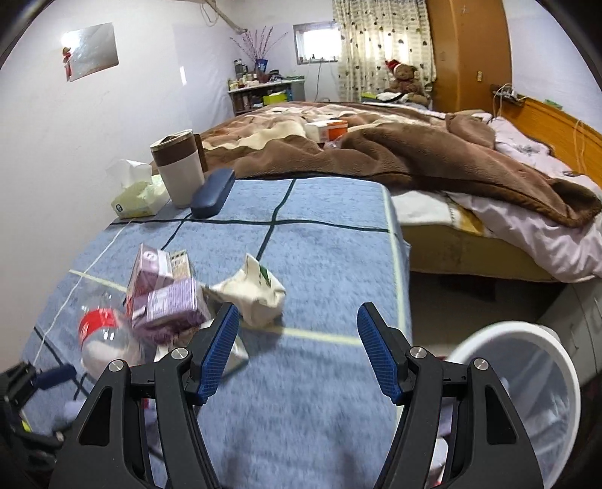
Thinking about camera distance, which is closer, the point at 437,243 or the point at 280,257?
the point at 280,257

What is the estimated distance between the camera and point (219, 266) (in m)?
0.265

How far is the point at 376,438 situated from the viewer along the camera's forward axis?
115 millimetres

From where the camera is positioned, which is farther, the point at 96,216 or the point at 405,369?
the point at 96,216

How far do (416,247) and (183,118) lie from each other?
188.3 centimetres

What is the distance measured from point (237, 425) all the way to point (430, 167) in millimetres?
631

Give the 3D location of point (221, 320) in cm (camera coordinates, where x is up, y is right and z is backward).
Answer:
(-3.1, -3.2, -9.5)

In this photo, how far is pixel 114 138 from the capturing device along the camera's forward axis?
96.8cm

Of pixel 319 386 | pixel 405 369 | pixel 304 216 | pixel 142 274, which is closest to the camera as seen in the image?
pixel 405 369

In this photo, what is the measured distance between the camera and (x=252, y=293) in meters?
0.177

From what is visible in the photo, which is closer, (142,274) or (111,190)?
(142,274)

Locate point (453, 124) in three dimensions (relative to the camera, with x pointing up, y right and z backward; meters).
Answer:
(0.501, 0.635, -0.663)

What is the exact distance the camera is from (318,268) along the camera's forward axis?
245 millimetres

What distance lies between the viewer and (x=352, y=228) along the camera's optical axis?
0.286 meters

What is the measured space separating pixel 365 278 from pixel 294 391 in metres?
0.130

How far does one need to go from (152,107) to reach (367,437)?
1.880m

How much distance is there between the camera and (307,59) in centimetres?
190.8

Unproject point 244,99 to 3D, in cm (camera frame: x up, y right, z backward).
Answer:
(158.7, -53.4, -204.6)

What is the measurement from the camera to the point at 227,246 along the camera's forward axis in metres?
0.292

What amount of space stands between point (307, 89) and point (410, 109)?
142.9cm

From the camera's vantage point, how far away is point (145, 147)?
122.9 cm

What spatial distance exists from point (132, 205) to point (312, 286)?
39.5 centimetres

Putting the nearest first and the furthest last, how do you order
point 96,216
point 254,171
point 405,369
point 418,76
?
point 405,369
point 254,171
point 96,216
point 418,76
